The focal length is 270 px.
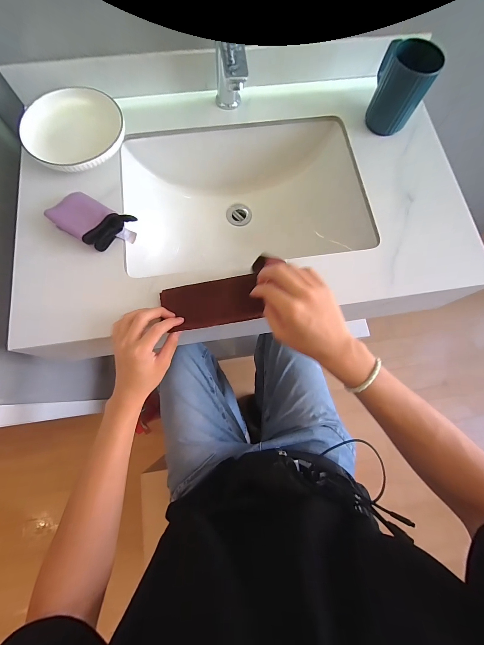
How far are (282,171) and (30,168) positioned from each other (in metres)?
0.487

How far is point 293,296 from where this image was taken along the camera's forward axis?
31.2 cm

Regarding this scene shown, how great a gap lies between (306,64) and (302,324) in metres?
0.555

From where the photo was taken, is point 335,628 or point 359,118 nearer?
point 335,628

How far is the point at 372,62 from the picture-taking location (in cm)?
49.2

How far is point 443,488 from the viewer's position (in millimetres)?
316

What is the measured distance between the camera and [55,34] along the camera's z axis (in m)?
0.570

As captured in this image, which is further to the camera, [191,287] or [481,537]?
[191,287]

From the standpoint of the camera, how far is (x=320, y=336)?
0.319 m

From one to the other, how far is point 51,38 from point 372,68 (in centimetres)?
66.2

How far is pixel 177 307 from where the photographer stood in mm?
416

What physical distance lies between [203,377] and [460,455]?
51.3 cm

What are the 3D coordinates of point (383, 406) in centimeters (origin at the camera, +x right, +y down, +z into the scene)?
(17.3, 10.3, 32.5)

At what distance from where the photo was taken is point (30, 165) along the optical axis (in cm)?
46.5

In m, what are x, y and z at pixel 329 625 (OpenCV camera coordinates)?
(0.069, 0.239, 0.209)

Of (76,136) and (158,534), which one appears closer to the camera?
(76,136)

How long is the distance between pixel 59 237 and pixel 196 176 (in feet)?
1.052

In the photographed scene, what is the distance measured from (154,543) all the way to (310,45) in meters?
1.105

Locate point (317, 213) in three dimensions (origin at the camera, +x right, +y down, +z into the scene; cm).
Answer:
(16.9, -24.3, 59.4)

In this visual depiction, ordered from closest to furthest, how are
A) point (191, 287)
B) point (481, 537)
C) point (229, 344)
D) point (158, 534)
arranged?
point (481, 537)
point (191, 287)
point (158, 534)
point (229, 344)

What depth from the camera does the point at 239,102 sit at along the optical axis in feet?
1.753

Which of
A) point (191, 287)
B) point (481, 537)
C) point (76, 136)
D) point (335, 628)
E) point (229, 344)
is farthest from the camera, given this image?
point (229, 344)

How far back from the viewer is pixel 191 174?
599 millimetres
